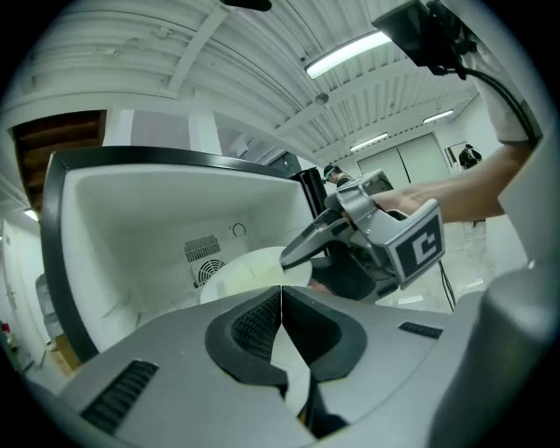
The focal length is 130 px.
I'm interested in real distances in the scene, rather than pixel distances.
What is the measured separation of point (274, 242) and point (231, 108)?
2.54 metres

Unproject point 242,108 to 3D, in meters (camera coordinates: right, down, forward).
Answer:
(-0.698, -2.104, 1.947)

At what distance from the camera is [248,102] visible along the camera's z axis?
1863mm

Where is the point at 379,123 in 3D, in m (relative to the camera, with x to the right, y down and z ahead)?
(3.471, -3.496, 3.361)

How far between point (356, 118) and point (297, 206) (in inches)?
184.75

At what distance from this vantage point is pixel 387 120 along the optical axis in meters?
3.14

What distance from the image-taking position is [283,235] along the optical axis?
0.39m

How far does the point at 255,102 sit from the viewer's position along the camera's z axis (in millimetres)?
1921

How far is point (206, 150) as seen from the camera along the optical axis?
4.117 ft

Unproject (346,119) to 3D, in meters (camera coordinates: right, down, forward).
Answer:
(1.912, -3.033, 3.061)

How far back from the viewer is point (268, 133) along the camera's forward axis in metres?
2.51

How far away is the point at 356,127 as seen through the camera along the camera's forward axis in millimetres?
3568

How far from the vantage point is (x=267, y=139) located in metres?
2.73

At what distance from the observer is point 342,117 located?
2.95 meters

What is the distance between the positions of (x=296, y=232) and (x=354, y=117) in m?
4.64
